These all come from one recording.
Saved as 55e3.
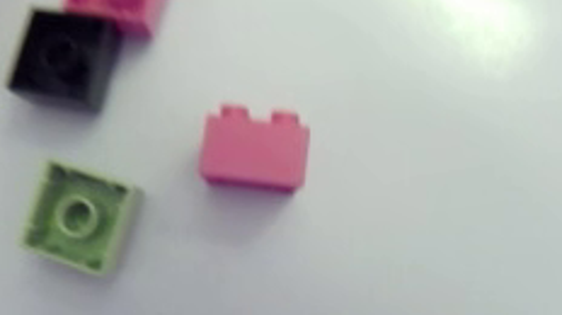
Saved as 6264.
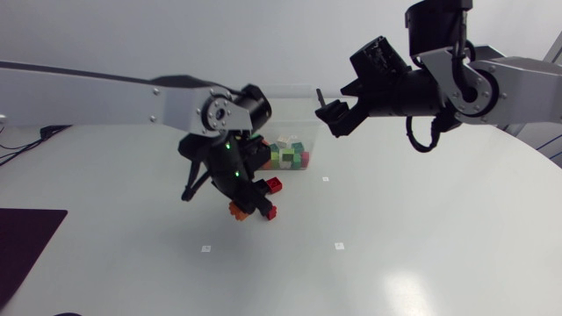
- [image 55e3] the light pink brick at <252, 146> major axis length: 0.03m
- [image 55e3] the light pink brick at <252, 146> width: 0.02m
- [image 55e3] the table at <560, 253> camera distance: 0.19m
